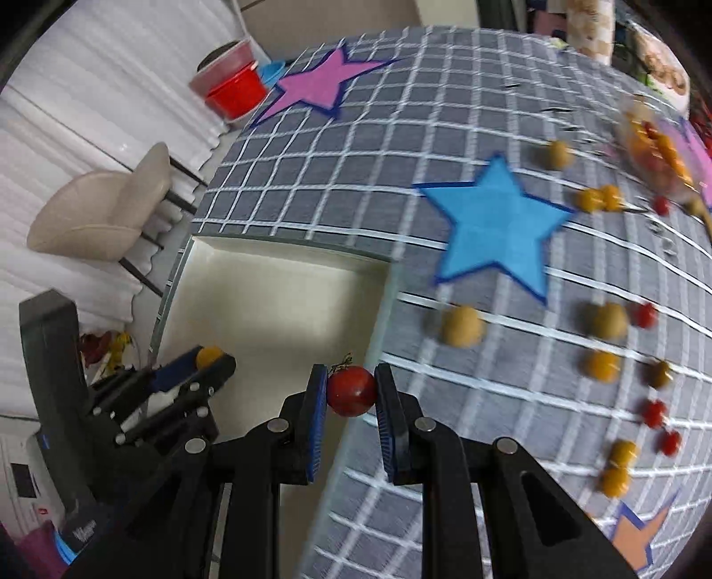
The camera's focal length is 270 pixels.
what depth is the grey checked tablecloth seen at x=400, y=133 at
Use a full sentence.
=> Along the camera's viewing axis, the grey checked tablecloth seen at x=400, y=133 is 8.7 inches out.
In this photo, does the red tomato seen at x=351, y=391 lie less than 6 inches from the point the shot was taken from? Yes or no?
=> yes
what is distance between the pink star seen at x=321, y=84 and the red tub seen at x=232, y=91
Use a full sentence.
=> As the crow flies, the pink star seen at x=321, y=84 to the red tub seen at x=232, y=91 is 48.4 inches.
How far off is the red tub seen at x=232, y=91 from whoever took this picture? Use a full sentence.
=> Seen from the camera, the red tub seen at x=232, y=91 lies at a depth of 40.0 inches.
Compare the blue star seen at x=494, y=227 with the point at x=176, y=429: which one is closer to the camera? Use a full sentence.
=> For the blue star seen at x=494, y=227 versus the point at x=176, y=429, closer to the camera is the point at x=176, y=429.
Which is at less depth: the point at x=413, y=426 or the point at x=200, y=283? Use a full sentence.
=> Comparing how far the point at x=413, y=426 and the point at x=200, y=283 are from the camera, the nearer is the point at x=413, y=426.
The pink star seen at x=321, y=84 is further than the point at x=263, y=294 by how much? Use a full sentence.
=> Depth-wise, the pink star seen at x=321, y=84 exceeds the point at x=263, y=294 by 2.7 inches.
